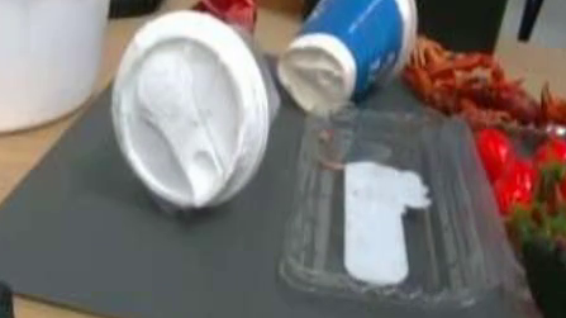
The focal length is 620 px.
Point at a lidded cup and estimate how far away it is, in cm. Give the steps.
Pixel: (189, 105)
Endpoints: (112, 89), (268, 132)
Size in the image = sqrt((268 - 112)^2 + (132 - 89)^2) = 162 px
Actual size ≈ 9.1 cm
Depth = focal length * actual size / size in the image = 620 * 9.1 / 162 = 34.8 cm
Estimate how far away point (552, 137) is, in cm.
44.4
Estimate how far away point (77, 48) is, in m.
0.447
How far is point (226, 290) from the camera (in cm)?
31.7
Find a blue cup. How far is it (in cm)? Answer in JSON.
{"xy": [353, 31], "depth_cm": 49.9}
